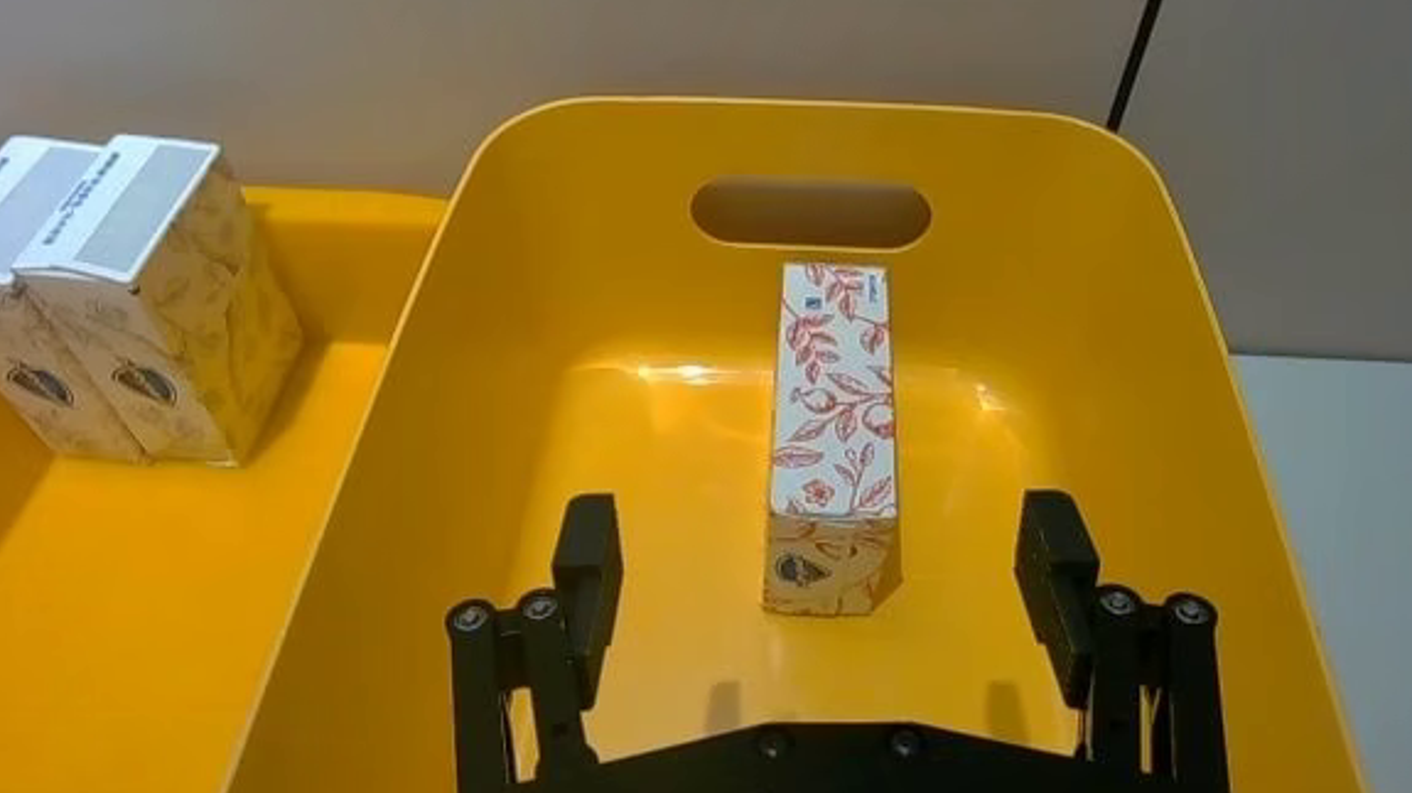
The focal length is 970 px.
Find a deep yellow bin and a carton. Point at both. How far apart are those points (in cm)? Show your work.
Deep yellow bin: pixel (585, 349), depth ~ 37.0 cm
Carton: pixel (836, 563), depth ~ 28.3 cm
Offset across the image ~ 10.8 cm
Depth offset = 37.0 - 28.3 = 8.7 cm
Distance = sqrt(offset across the image**2 + depth offset**2) = sqrt(10.8**2 + 8.7**2) = 13.9 cm
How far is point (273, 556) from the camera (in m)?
0.325
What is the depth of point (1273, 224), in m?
0.337
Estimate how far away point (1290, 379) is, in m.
0.380
